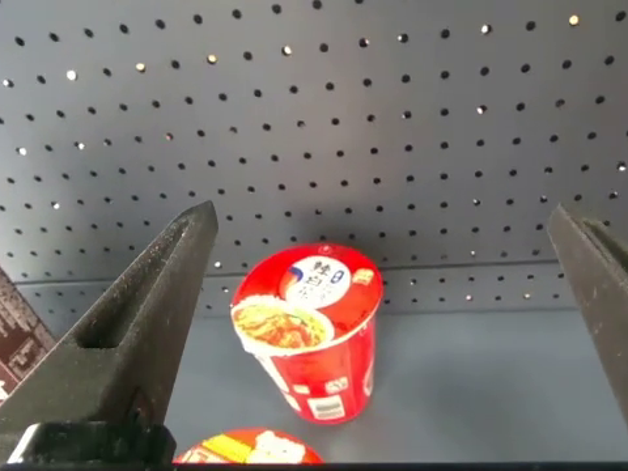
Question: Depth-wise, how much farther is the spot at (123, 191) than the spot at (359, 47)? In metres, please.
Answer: 0.087 m

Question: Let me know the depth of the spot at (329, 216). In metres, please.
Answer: 0.345 m

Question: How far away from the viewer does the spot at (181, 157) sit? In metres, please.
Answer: 0.329 m

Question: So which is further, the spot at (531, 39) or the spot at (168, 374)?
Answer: the spot at (531, 39)

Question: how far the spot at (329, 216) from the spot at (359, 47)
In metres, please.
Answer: 0.130 m

